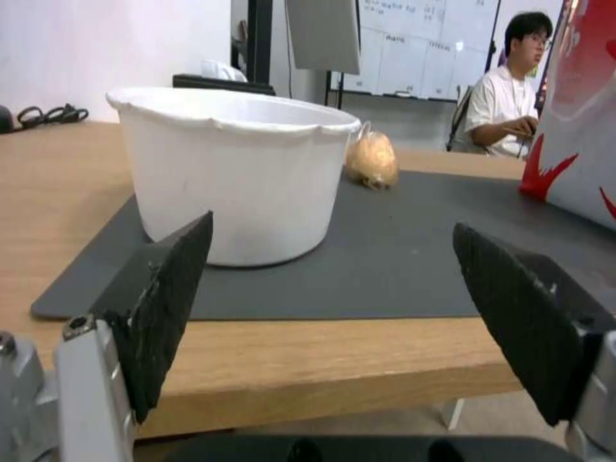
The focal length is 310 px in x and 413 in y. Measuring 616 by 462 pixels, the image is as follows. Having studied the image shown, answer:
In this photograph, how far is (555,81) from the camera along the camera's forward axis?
464 mm

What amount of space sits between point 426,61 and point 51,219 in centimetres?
323.9

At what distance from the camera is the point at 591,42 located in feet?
1.325

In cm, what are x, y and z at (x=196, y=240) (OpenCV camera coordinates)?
(-4.1, 0.2, 11.5)

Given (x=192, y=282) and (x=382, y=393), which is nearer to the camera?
(x=192, y=282)

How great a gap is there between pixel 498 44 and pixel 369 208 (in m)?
3.470

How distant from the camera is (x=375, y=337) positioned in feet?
0.775

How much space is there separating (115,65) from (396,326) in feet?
2.453

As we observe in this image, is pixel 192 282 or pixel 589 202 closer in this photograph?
pixel 192 282

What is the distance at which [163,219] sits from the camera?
0.254 m

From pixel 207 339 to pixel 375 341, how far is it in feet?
0.401

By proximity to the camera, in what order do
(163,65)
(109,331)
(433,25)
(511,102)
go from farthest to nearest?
(433,25) > (511,102) > (163,65) > (109,331)

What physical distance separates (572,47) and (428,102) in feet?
9.971

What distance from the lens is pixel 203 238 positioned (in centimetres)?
12.2

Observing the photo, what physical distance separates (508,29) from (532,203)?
6.716 ft

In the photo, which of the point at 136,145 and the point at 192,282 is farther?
the point at 136,145

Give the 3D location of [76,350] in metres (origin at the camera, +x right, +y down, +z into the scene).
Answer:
(-0.051, 0.019, 0.068)

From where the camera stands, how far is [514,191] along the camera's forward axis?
59.0 cm

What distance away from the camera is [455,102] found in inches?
124.35

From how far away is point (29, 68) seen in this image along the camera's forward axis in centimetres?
65.4

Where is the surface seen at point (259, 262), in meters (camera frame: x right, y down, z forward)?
(-0.043, 0.020, 0.282)

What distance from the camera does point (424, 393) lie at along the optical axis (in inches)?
9.05

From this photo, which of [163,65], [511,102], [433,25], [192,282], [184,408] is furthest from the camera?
[433,25]
